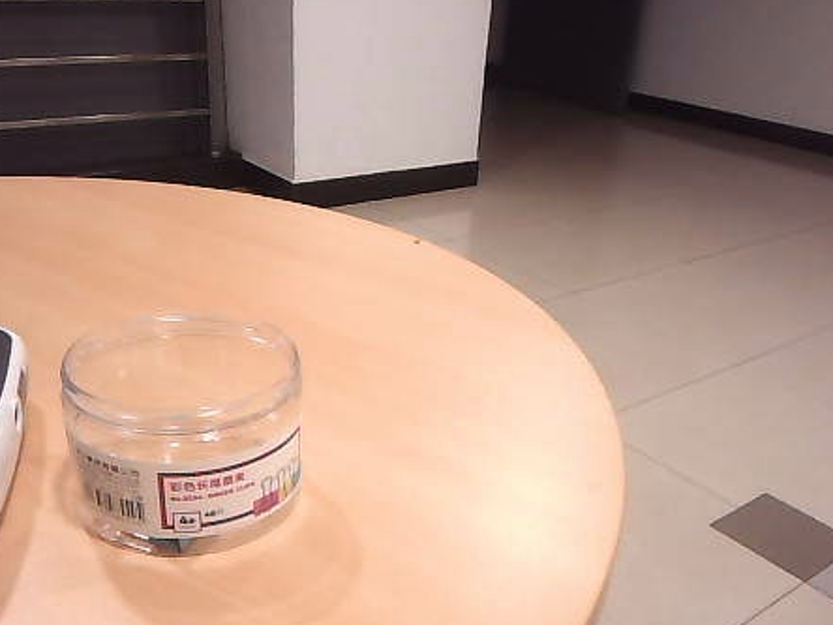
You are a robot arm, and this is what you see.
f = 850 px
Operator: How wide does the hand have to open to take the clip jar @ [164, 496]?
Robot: About 9.1 centimetres.
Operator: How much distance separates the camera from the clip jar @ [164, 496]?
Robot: About 33.5 centimetres.
